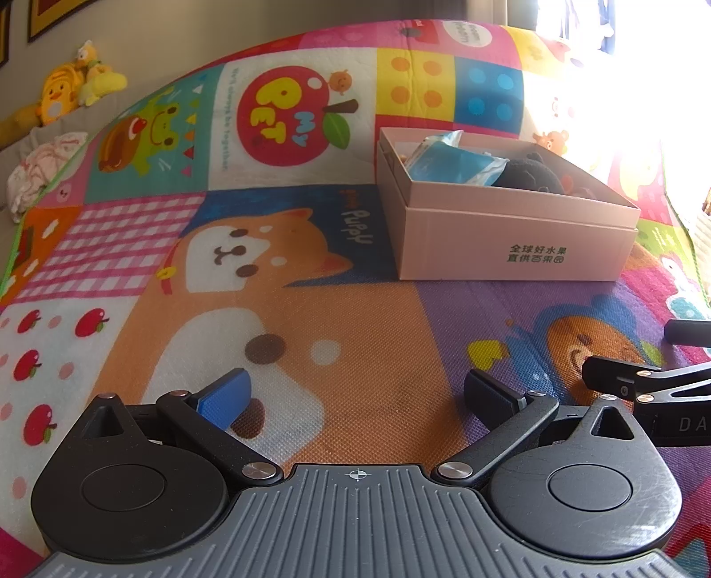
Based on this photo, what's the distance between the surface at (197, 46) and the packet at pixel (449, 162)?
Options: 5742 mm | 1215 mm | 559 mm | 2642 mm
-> 1215 mm
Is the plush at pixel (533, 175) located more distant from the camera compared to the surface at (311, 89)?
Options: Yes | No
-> No
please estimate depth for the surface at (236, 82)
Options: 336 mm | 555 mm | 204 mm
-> 336 mm
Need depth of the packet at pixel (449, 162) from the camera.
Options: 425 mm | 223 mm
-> 223 mm
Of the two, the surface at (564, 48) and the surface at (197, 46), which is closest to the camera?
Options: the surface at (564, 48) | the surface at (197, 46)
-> the surface at (564, 48)
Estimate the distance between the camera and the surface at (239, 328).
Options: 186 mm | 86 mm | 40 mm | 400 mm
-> 186 mm
